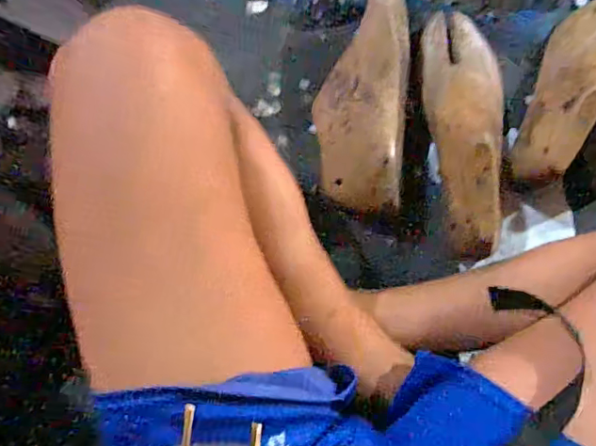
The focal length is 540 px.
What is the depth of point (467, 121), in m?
0.476
